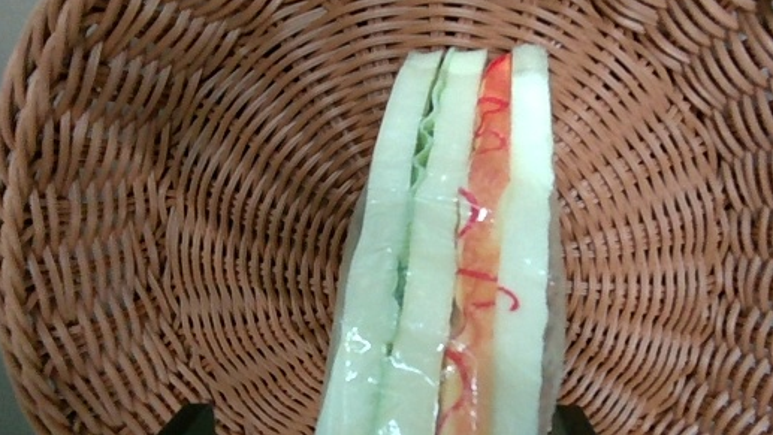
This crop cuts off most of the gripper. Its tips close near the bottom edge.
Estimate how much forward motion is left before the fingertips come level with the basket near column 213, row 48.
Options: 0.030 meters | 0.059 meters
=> 0.059 meters
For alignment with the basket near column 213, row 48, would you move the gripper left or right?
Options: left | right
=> left
